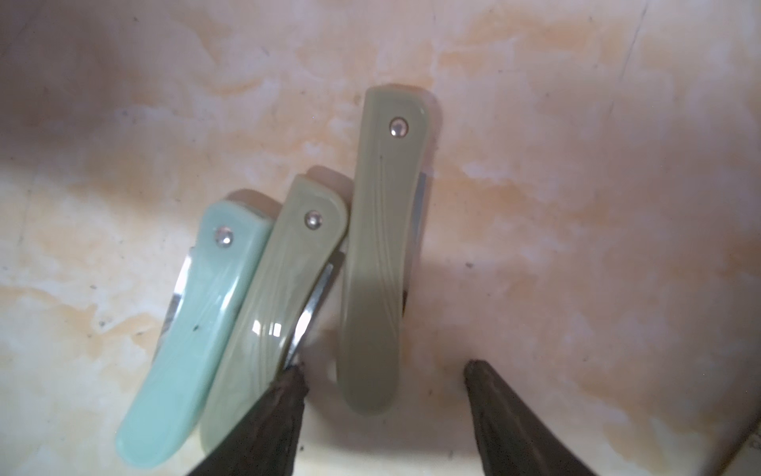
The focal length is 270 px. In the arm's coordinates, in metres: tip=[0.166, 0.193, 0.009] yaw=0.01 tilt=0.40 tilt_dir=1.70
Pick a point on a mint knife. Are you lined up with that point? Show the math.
Mint knife: pixel (190, 329)
Spot straight below the gripper: (382, 387)
Offset right in the image ~ -0.064 m
Offset up in the image ~ 0.021 m
Image right, in the arm's axes = (cos(yaw), sin(yaw)) = (cos(0.01), sin(0.01)) = (1.000, 0.010)
Image up, in the arm's axes = (-sin(yaw), cos(yaw)) = (-0.010, 1.000)
Move = offset right * image right + offset up * image up = -0.064 * (1.000, 0.010) + 0.021 * (-0.010, 1.000) = (-0.064, 0.020) m
Goal = tip + move = (0.166, 0.193) + (-0.064, 0.020) = (0.102, 0.213) m
Distance to move = sqrt((-0.064)**2 + 0.020**2) = 0.067 m
Lined up (within 0.02 m)? 0.067 >= 0.02, so no
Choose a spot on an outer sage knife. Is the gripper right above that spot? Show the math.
Outer sage knife: pixel (383, 246)
Spot straight below the gripper: (382, 387)
Offset right in the image ~ 0.000 m
Offset up in the image ~ 0.047 m
Image right, in the arm's axes = (cos(yaw), sin(yaw)) = (cos(0.01), sin(0.01)) = (1.000, 0.010)
Image up, in the arm's axes = (-sin(yaw), cos(yaw)) = (-0.010, 1.000)
Move = offset right * image right + offset up * image up = 0.000 * (1.000, 0.010) + 0.047 * (-0.010, 1.000) = (0.000, 0.047) m
Goal = tip + move = (0.166, 0.193) + (0.000, 0.047) = (0.166, 0.240) m
Distance to move = sqrt(0.000**2 + 0.047**2) = 0.047 m
Lined up (within 0.02 m)? 0.047 >= 0.02, so no
